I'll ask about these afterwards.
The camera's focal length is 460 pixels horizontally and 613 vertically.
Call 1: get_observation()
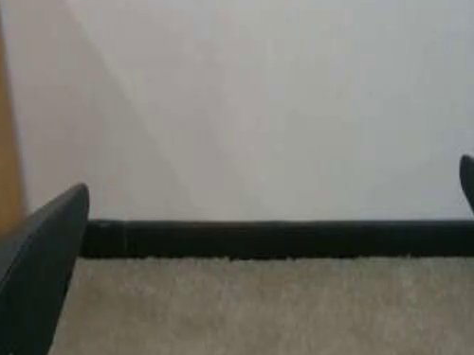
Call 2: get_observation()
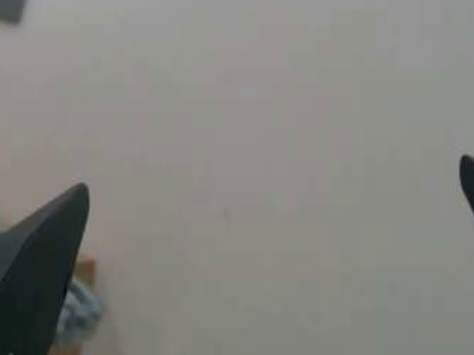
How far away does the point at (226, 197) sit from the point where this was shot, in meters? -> The depth is 0.692m.
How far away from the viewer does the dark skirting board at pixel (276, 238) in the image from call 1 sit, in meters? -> It's roughly 0.789m from the lens.
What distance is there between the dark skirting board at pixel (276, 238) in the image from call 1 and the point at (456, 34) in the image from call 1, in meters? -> About 0.370m.
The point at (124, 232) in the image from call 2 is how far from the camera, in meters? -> That's 0.710m.
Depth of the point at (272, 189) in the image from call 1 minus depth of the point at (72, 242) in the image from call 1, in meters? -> Around 0.637m deeper.
